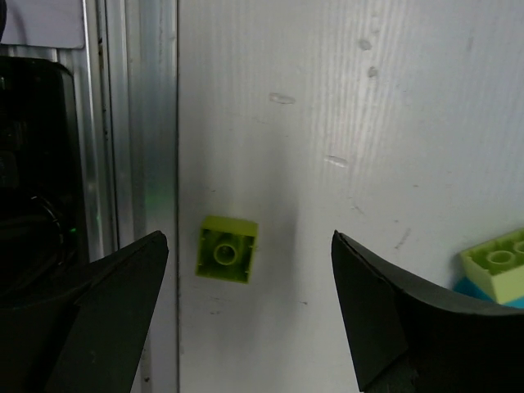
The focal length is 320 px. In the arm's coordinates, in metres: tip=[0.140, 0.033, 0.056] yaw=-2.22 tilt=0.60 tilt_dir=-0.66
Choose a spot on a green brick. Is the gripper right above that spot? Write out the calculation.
Green brick: pixel (228, 239)
Going straight down, the gripper lands at: (251, 205)
Gap right in the image ≈ -0.013 m
Gap up in the image ≈ -0.015 m
Image right, in the arm's axes = (cos(yaw), sin(yaw)) = (cos(-2.22), sin(-2.22)) = (-0.605, -0.797)
Image up, in the arm's axes = (-sin(yaw), cos(yaw)) = (0.797, -0.605)
Move = gap right × image right + gap up × image up = -0.013 × (-0.605, -0.797) + (-0.015) × (0.797, -0.605) = (-0.004, 0.019) m
Target = tip + move = (0.140, 0.033) + (-0.004, 0.019) = (0.136, 0.052) m
Distance to move = √((-0.004)² + 0.019²) = 0.019 m
Lined up (within 0.02 m)? 0.019 < 0.02, so yes
